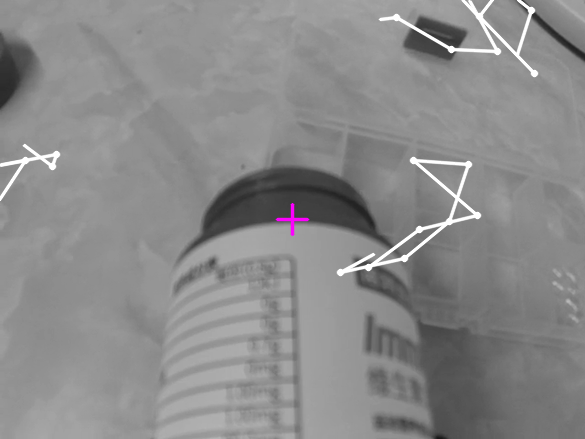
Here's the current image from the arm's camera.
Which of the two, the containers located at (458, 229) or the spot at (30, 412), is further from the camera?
The containers located at (458, 229)
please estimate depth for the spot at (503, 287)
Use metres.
Around 0.162 m
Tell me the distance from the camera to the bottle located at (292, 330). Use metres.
Around 0.069 m
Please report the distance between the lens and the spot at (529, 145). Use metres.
Around 0.200 m
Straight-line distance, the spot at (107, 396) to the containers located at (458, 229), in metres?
Around 0.135 m
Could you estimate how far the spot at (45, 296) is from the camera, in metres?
Around 0.137 m
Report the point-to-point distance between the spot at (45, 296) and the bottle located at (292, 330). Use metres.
Around 0.103 m
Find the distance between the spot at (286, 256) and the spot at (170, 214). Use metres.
Around 0.090 m
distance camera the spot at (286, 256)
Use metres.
Around 0.077 m
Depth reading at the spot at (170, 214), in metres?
Around 0.158 m
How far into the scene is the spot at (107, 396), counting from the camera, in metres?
Around 0.125 m
